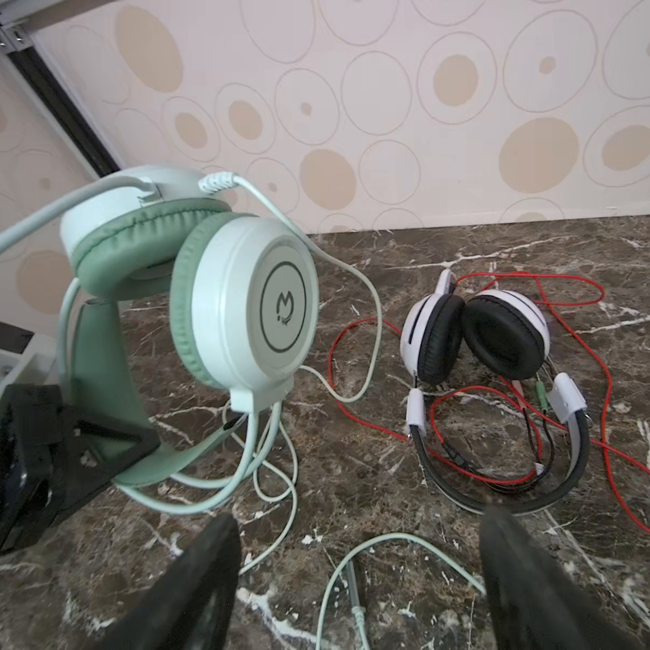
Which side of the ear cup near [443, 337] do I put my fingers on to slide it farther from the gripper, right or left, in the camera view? left
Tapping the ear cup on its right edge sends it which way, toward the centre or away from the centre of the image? toward the centre
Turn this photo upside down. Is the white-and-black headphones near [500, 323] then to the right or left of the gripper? left
